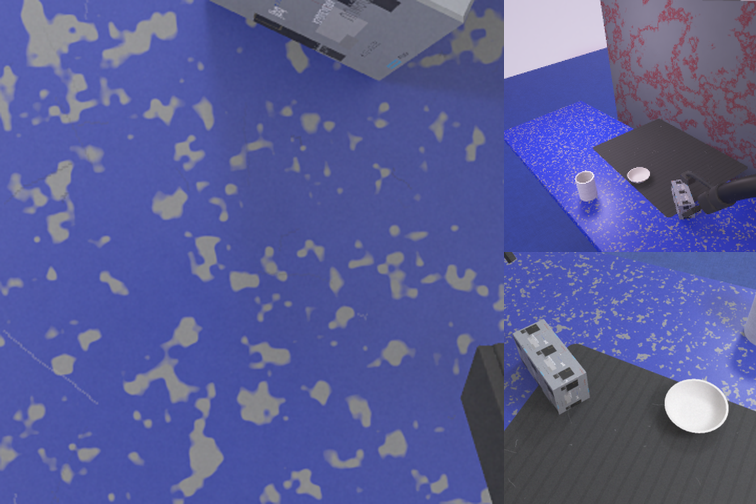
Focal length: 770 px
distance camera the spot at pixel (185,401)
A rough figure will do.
Somewhere near 211 mm.

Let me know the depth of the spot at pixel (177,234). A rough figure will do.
Roughly 209 mm.

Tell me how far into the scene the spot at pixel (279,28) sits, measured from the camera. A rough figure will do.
203 mm or so.

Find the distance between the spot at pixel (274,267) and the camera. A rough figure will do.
Around 212 mm.

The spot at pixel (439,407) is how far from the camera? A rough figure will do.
The depth is 218 mm.

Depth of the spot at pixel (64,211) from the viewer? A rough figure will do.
Depth: 206 mm.

